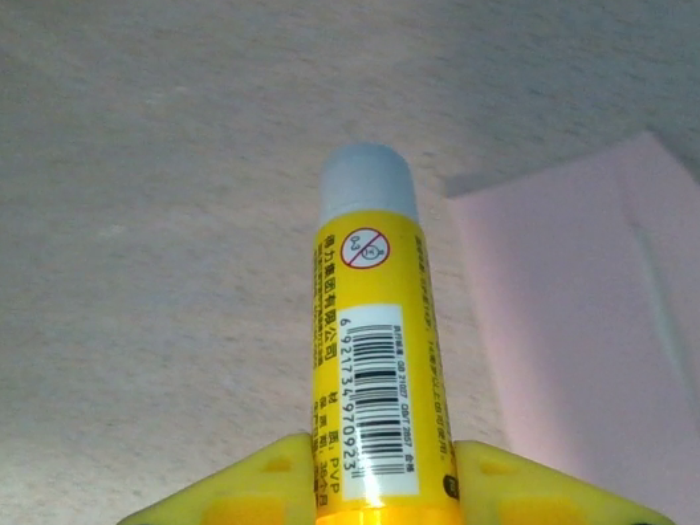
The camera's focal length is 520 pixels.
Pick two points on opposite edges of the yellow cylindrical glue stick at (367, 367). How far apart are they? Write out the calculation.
Physical size ≈ 2.3 cm
Endpoints: (314, 369), (440, 366)
Size in the image = √((440 − 314)² + (369 − 366)²) = 126 px
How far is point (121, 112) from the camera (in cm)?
47.9
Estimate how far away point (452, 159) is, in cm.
34.6
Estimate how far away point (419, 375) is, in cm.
8.9
